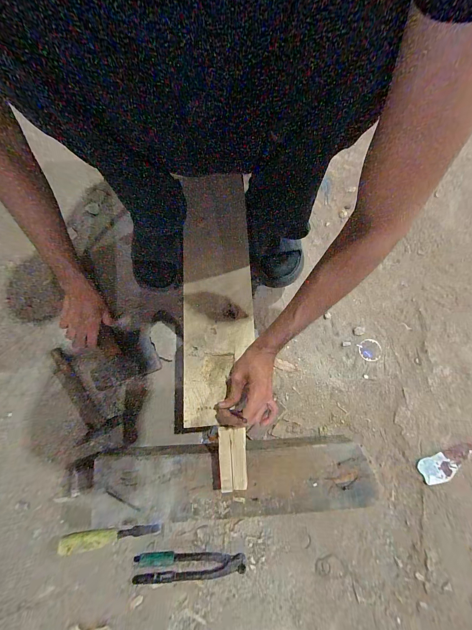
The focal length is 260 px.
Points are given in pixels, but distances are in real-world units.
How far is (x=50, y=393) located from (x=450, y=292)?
992mm

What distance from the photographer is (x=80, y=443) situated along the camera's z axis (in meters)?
0.547

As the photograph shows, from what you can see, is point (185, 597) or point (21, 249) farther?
point (21, 249)

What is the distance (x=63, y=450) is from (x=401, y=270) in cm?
90.7

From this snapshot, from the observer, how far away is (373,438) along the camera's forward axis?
582mm

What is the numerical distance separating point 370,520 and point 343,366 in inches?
12.38

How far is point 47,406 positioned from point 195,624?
51.1 cm

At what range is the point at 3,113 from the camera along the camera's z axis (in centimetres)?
33.1

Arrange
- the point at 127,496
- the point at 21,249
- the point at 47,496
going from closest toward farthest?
1. the point at 127,496
2. the point at 47,496
3. the point at 21,249

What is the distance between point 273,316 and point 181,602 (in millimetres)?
598

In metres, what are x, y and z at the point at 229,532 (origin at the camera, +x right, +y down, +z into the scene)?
(-0.014, 0.435, 0.524)

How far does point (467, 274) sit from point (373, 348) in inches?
13.77

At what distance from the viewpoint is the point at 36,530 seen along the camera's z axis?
0.504 metres

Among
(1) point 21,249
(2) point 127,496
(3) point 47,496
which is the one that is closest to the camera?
(2) point 127,496

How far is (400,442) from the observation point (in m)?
0.578

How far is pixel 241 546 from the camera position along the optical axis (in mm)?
522

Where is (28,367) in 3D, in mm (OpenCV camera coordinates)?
(-458, 116, 578)

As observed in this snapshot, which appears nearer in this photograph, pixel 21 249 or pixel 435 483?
pixel 435 483

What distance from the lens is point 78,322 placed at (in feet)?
1.734

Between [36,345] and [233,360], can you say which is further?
[36,345]

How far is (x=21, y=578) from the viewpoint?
0.490 metres

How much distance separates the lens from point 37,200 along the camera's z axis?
15.49 inches

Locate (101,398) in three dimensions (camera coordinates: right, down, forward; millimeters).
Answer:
(-296, 183, 574)
